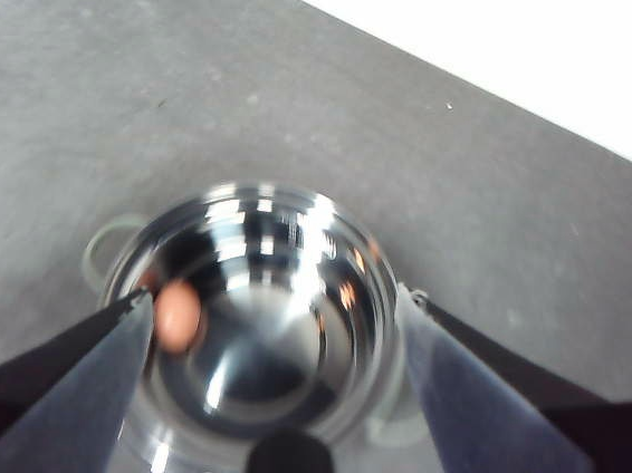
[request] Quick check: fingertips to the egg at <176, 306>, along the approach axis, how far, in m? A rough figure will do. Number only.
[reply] 0.24
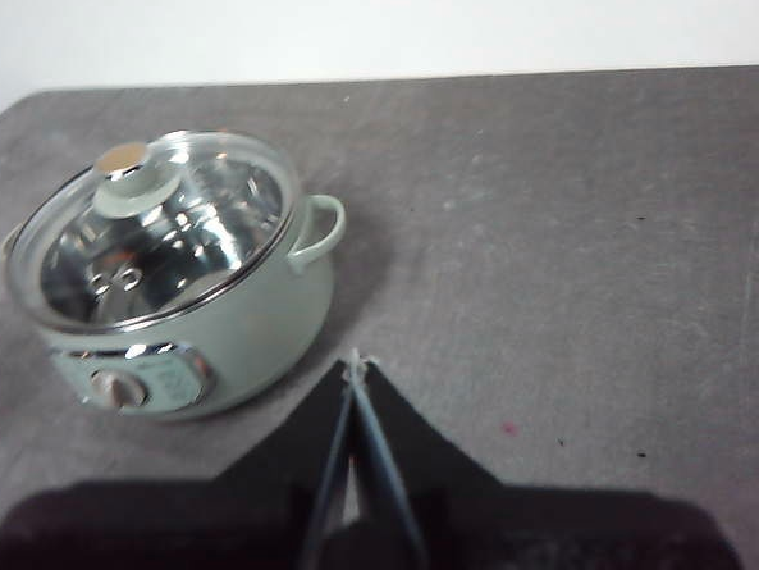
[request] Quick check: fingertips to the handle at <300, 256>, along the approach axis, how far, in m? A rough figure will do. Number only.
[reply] 0.28
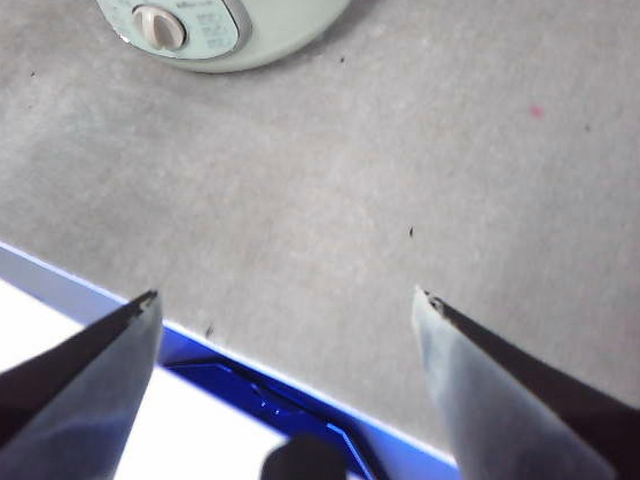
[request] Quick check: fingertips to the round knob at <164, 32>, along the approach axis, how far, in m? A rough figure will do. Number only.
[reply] 0.27
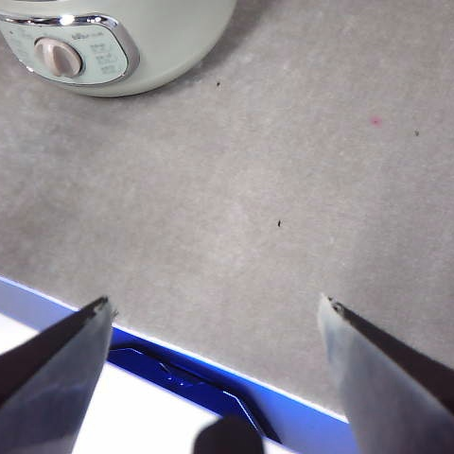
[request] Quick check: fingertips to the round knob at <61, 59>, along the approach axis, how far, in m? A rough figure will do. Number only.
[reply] 0.26
